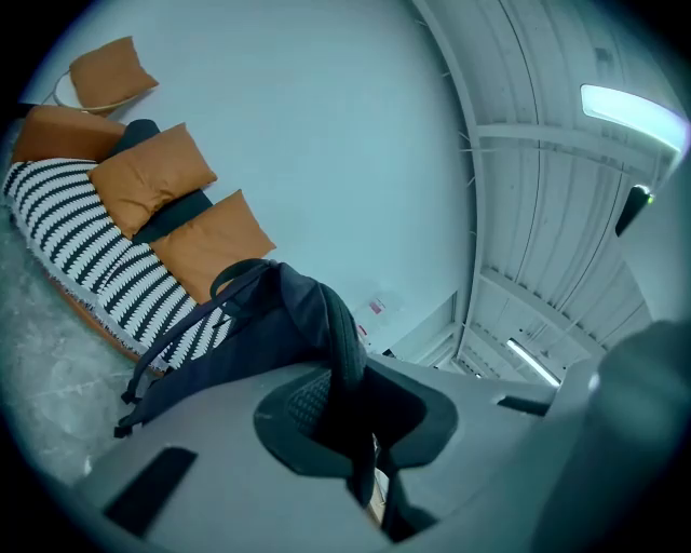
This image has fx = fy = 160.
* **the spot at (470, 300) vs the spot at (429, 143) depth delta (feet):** 6
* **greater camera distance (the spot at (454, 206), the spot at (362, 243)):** spot at (454, 206)
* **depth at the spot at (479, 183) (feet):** 4
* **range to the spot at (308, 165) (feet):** 3
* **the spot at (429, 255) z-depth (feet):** 6
